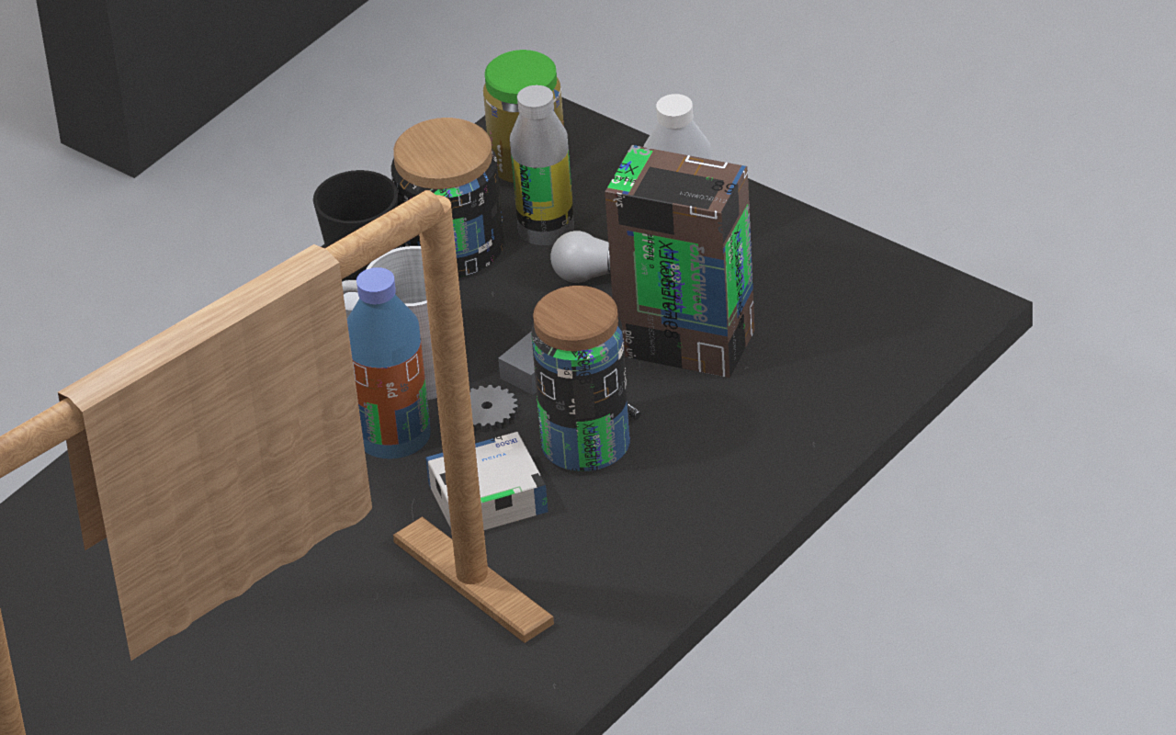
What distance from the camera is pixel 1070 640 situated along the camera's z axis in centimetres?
440.5

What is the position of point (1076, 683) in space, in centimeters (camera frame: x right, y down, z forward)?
(48.1, 31.1, 436.0)

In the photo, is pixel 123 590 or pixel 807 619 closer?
pixel 123 590

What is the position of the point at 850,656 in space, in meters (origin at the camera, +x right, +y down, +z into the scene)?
(0.261, 0.288, 4.406)

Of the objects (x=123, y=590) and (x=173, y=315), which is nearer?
(x=123, y=590)

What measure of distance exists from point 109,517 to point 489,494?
18.24 inches

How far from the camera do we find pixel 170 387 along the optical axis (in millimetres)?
3102

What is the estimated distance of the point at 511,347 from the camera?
365.2 centimetres

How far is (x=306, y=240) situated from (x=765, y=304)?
52.54 inches

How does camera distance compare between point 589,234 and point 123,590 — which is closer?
point 123,590

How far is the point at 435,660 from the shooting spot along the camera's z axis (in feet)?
11.190

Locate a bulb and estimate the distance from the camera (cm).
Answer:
(580, 256), 371.5 cm

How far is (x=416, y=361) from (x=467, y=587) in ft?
0.666

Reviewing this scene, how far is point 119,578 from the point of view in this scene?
3.156 metres

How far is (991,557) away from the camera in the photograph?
4.503 meters

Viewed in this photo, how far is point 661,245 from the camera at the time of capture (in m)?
3.572

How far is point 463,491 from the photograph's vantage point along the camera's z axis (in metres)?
3.391

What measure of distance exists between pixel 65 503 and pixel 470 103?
163.8cm

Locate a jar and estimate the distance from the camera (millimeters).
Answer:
[580, 378], 3492 millimeters
